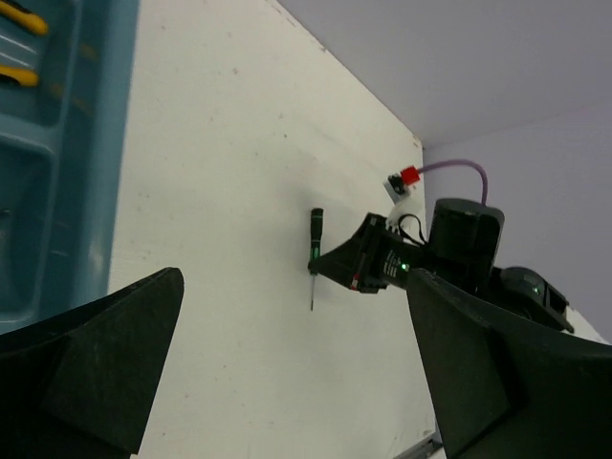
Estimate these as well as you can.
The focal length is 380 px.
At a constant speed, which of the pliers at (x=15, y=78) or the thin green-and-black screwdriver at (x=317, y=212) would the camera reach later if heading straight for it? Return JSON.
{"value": "the thin green-and-black screwdriver"}
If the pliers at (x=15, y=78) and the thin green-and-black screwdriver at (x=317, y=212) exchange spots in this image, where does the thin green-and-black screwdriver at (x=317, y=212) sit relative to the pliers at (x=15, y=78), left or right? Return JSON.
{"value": "left"}
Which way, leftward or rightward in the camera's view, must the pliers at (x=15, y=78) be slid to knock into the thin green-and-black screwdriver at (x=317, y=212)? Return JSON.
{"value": "rightward"}
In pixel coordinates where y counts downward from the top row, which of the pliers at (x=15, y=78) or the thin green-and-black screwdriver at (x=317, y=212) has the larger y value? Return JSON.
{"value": "the thin green-and-black screwdriver"}
